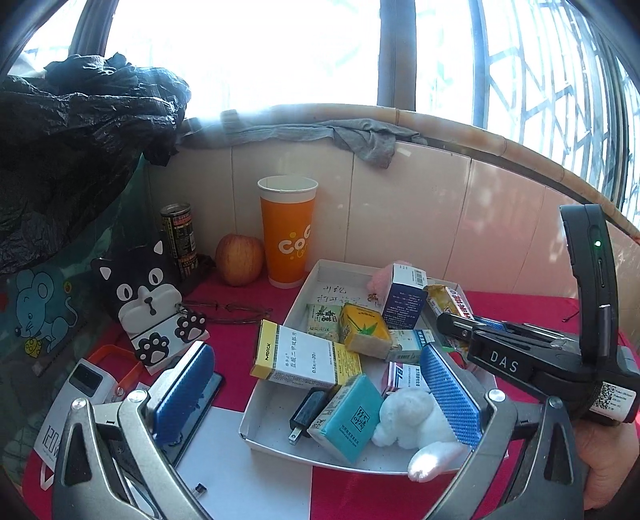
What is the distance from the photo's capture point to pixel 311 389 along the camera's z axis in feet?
0.726

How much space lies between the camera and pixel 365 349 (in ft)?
0.864

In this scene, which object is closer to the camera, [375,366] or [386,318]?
[375,366]

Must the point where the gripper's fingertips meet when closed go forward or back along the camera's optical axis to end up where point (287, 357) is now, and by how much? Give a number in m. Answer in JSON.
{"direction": "forward", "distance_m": 0.089}

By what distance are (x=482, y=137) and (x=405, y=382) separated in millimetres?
414

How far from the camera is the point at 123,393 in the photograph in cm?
18.7

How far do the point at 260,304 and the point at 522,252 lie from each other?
520 mm

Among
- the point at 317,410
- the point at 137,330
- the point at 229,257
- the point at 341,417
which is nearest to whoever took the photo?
the point at 341,417

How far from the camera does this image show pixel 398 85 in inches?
14.44

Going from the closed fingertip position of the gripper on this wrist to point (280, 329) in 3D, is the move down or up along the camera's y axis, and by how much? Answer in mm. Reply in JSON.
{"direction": "down", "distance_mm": 24}

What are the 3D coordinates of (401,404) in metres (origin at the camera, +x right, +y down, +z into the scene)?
(0.070, 0.111, 0.176)

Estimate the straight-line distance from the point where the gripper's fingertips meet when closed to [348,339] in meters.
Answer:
0.143

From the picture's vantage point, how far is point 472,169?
1.067ft

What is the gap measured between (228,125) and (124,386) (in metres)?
0.403

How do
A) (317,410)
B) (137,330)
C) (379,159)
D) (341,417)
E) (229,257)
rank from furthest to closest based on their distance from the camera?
(229,257)
(379,159)
(137,330)
(317,410)
(341,417)

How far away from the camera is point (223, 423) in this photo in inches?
7.97

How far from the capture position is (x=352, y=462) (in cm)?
16.2

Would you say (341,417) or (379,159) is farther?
(379,159)

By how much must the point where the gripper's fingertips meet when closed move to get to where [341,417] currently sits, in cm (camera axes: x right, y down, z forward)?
(2.1, 8.6, 4.7)

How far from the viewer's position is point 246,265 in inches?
14.66

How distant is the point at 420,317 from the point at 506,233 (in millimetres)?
251

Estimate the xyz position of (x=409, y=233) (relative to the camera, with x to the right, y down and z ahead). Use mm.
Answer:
(157, -64, 397)

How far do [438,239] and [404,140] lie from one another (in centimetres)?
18.0

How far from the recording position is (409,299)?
29.6cm

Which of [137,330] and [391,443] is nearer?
[391,443]

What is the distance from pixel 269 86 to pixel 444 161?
0.428 m

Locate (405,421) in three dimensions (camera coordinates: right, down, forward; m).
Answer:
(0.074, 0.126, 0.169)
